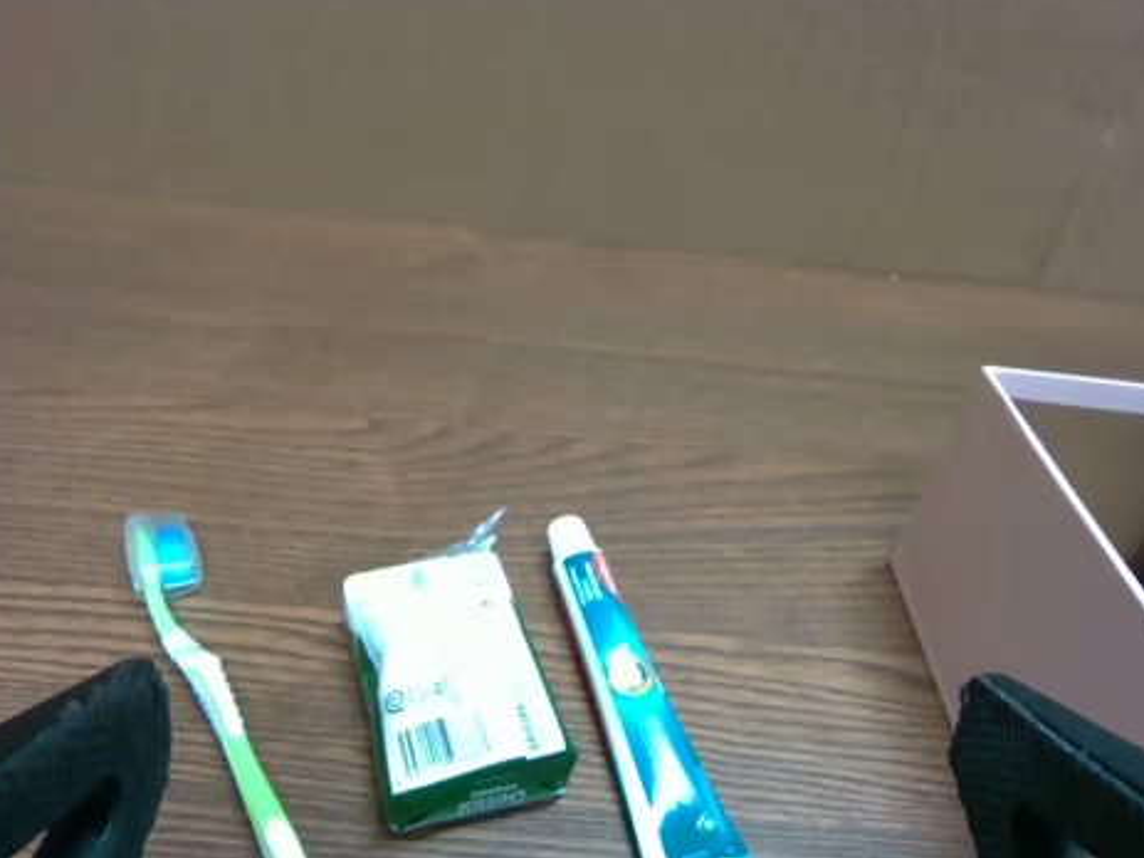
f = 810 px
Input: Seen from the camera, does reaching the toothpaste tube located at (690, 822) from its left put the hand between the green packet located at (475, 757) and the toothpaste tube?
A. yes B. no
Output: A. yes
Input: Of the two ends of the x-interval covering the toothpaste tube and the green packet located at (475, 757), which, right or left, is set by the green packet located at (475, 757)?
A. right B. left
Output: B. left
